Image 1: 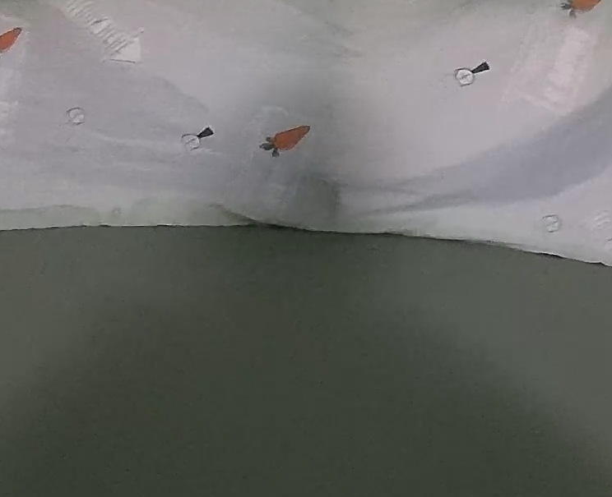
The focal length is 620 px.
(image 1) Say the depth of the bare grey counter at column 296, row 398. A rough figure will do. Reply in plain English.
It's about 58 cm away.

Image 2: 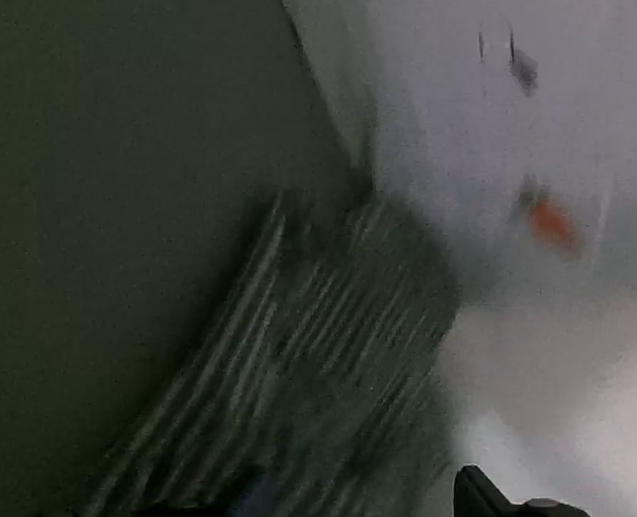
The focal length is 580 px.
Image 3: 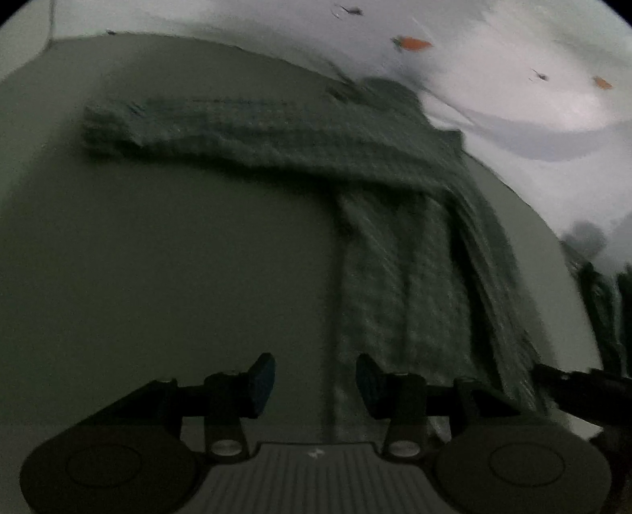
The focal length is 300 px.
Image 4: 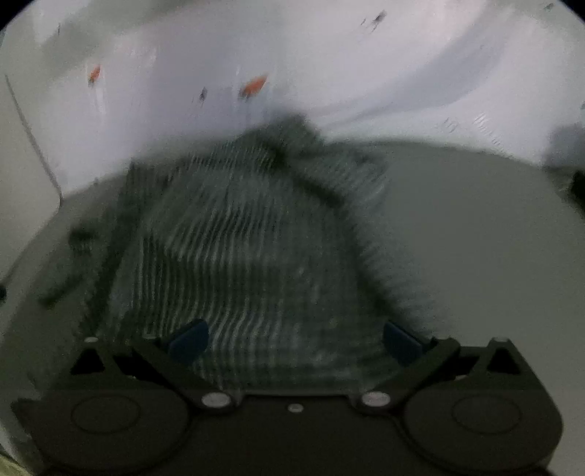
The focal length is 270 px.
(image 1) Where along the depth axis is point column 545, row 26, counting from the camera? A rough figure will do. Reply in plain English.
Somewhere near 82 cm.

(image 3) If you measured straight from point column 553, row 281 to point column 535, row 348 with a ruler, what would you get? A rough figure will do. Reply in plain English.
Close to 25 cm.

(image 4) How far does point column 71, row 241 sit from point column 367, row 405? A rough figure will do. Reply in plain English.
It's about 59 cm.

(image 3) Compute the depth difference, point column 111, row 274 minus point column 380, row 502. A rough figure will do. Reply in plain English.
Close to 12 cm.

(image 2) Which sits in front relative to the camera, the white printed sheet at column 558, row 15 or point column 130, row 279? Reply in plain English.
Pretty sure it's point column 130, row 279.

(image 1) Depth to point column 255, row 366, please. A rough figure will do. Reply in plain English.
It's roughly 63 cm from the lens.

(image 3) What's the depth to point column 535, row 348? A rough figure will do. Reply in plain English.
30 cm, roughly.

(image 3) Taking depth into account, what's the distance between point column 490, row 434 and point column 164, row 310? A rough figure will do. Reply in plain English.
Looks like 17 cm.

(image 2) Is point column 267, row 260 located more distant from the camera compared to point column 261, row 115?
No

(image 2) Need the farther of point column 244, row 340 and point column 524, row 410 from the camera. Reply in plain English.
Point column 524, row 410, it's more distant.

